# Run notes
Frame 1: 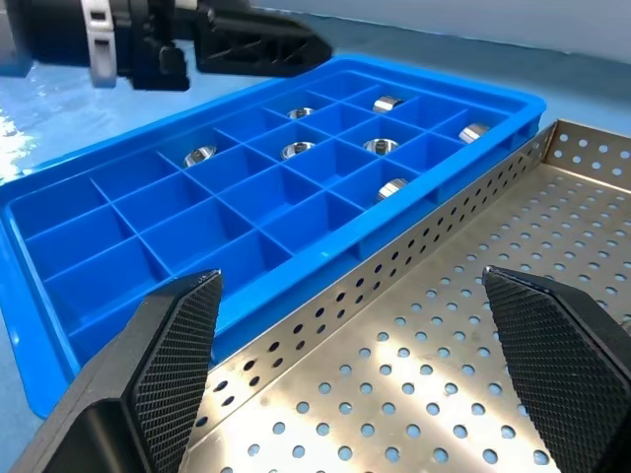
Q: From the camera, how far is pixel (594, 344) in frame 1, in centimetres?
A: 6.6 cm.
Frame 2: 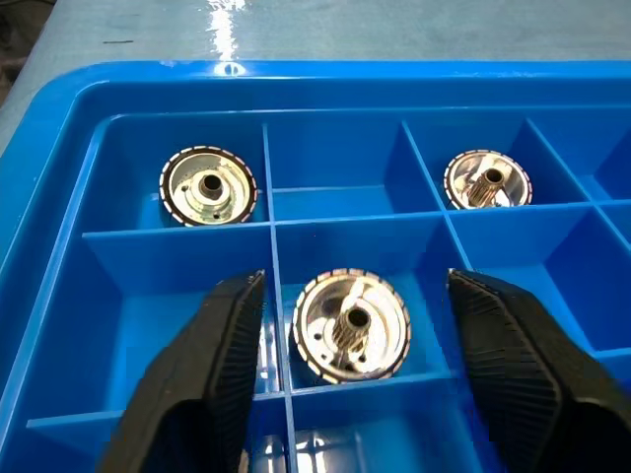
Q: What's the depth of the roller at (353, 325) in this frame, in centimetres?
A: 11.8 cm.
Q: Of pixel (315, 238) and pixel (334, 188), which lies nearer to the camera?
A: Pixel (315, 238).
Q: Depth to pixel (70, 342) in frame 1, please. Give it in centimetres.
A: 19.3 cm.
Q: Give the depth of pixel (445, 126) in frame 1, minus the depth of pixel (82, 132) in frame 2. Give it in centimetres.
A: 20.2 cm.
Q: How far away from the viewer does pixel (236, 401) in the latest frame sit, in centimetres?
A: 7.1 cm.
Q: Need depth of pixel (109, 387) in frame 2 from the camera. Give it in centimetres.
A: 12.2 cm.
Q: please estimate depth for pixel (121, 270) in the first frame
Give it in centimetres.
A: 25.5 cm.
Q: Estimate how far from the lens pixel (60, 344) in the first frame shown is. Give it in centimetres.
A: 18.3 cm.
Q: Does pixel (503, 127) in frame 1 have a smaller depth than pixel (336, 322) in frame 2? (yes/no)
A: No.
